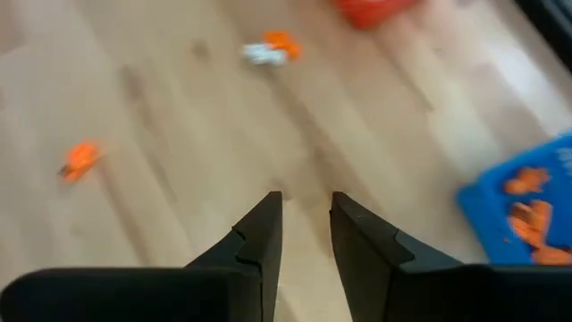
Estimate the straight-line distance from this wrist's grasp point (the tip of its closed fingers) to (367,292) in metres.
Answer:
0.04

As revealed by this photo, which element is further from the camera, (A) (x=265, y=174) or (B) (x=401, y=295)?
(A) (x=265, y=174)

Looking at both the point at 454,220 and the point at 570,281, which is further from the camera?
the point at 454,220

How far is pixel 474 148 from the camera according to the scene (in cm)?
24.7

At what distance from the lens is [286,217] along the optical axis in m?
0.24

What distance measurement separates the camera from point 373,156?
245 millimetres

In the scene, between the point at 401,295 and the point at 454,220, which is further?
the point at 454,220

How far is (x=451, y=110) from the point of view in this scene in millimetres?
253

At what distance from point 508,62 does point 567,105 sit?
0.06 metres

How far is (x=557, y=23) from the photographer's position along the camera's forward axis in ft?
0.82

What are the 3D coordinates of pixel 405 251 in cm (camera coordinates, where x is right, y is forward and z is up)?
(2.7, 6.5, -2.1)

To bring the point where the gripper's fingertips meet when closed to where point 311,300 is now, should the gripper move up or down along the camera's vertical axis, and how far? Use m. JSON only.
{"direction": "down", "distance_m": 0.092}

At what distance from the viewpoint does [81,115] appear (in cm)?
24.9

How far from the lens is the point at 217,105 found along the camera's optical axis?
0.827 feet

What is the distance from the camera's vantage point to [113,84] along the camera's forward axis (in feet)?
0.83

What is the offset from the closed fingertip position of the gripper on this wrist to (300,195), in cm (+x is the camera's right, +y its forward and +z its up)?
(0.3, 13.0, -1.1)

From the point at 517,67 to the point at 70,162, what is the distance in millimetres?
394

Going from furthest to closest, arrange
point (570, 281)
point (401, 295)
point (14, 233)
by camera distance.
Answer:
point (14, 233) → point (401, 295) → point (570, 281)

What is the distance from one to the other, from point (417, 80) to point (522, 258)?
0.512 feet

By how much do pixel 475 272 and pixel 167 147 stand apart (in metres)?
0.24

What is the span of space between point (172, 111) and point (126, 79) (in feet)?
0.17

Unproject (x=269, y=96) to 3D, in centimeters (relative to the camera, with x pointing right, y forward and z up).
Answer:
(-1.3, 25.4, 5.5)

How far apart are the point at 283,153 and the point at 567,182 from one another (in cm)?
23.5

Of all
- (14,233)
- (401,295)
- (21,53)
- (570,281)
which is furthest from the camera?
(21,53)

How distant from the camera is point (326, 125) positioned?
0.819 feet

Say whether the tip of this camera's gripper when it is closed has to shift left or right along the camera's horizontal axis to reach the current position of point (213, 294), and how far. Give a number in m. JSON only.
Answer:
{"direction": "left", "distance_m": 0.019}

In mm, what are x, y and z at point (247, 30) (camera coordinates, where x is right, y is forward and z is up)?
(-33, 264, 117)
